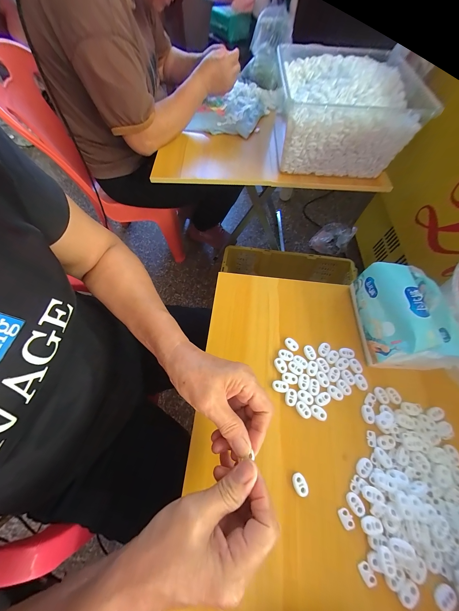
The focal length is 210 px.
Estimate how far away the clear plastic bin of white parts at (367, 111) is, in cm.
51.5
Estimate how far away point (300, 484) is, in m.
0.25
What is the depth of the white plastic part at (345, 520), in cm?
23.8
